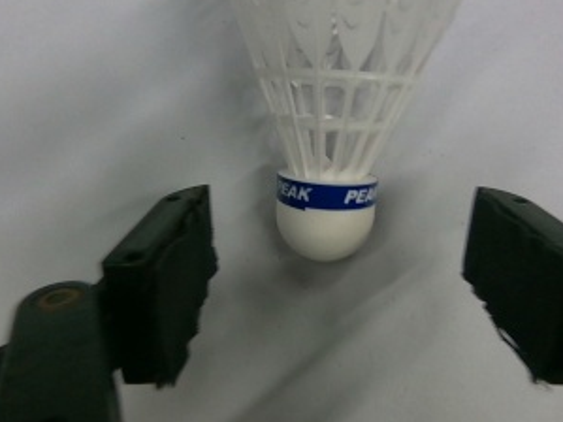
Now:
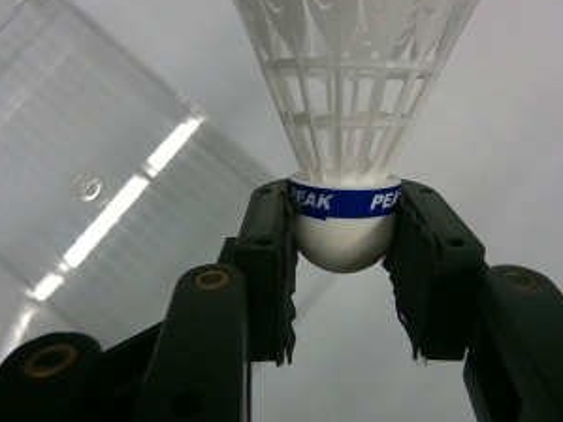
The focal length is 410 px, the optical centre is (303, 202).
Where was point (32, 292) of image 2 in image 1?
out of view
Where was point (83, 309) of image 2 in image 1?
out of view
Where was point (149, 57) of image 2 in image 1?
out of view
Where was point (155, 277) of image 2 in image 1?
out of view
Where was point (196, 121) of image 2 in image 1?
out of view
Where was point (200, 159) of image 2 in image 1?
out of view
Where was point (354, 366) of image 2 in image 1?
out of view
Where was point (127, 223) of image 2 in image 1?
out of view
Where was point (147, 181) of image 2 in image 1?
out of view
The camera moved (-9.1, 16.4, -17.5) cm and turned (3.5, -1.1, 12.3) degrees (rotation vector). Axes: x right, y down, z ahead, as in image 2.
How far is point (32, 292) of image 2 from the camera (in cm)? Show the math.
Match in image 1: out of view, so can't triangulate
Estimated depth ≈ 26.5 cm
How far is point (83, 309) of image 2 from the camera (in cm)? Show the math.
Match in image 1: out of view, so can't triangulate
Estimated depth ≈ 26.6 cm
